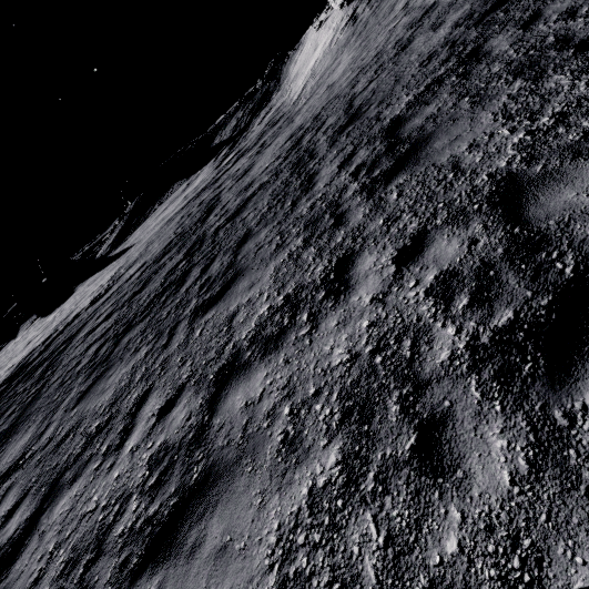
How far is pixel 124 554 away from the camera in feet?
12.8

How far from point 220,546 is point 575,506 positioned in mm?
2720

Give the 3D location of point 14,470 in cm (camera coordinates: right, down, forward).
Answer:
(-601, 379, 800)

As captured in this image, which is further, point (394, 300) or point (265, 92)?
point (265, 92)

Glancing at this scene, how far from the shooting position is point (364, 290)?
4222 millimetres

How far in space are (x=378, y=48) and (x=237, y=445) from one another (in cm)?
1429

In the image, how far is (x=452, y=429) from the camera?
249 cm

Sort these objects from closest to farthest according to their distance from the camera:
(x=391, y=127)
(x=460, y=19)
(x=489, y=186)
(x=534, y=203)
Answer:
(x=534, y=203), (x=489, y=186), (x=391, y=127), (x=460, y=19)

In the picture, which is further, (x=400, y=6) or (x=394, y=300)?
(x=400, y=6)

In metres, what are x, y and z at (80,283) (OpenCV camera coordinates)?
(-19.64, -1.07, 33.63)

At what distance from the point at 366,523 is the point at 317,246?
409 centimetres

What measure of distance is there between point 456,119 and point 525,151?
6.61 feet

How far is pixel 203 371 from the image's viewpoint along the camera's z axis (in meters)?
5.47

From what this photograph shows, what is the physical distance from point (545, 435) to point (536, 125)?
3.87m

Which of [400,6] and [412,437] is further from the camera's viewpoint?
[400,6]

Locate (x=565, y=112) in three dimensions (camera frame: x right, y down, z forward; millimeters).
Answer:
(3190, -2146, 4002)

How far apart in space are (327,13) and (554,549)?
3350cm

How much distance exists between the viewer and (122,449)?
18.0 ft

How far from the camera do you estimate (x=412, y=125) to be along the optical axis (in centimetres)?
658

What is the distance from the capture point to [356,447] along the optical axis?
290 cm

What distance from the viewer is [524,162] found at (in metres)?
3.89

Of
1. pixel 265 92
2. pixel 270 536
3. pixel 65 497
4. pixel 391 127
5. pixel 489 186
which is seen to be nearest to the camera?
pixel 270 536

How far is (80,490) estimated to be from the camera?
5.57 meters
